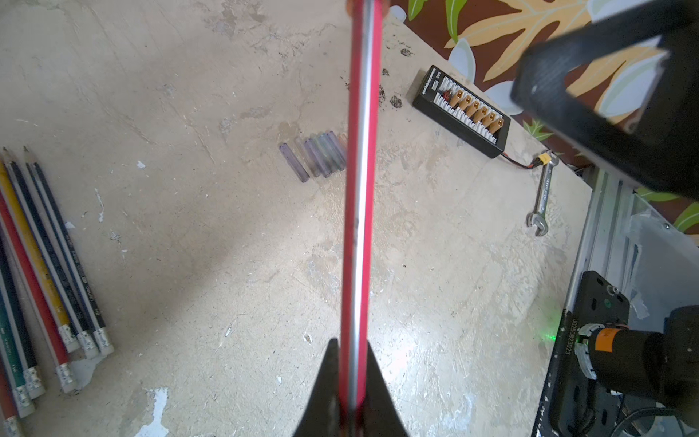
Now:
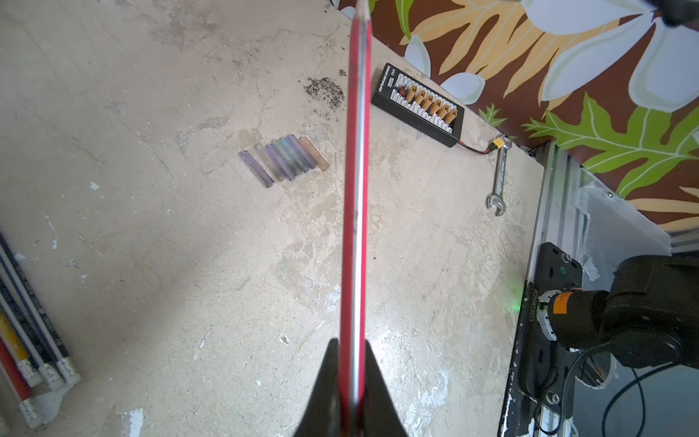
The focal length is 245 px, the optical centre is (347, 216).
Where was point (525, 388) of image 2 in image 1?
[556, 426]
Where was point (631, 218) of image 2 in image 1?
[689, 255]
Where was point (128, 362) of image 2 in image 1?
[157, 340]
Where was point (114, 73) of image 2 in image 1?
[167, 57]
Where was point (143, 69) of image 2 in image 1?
[194, 55]
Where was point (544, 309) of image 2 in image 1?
[584, 343]
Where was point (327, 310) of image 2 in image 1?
hidden
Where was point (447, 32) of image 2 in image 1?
[498, 37]
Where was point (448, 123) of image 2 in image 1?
[492, 133]
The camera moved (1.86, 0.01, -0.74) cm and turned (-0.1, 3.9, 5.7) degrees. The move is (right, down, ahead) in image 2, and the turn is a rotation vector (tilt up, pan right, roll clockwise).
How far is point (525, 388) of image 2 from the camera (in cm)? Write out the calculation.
Same point in image 1: (556, 426)
Lens distortion: small, but non-square pixels can throw off triangulation
Depth by eye ~ 28.6 cm
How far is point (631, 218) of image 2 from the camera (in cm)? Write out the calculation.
Same point in image 1: (689, 255)
Lens distortion: small
Without the rotation = (689, 255) rotated by (0.1, -3.9, -5.7) degrees = (646, 221)
Disparity in x = 646 - 631 = 15 px
Pixels from centre = 646 - 347 = 299 px
Depth = (focal length * move right - pixels from centre * move ahead) / disparity = (245 * 1.86 - 299 * (-0.74)) / 15 = (455.7 - (-221.26)) / 15 = 676.96 / 15 = 45.1 cm
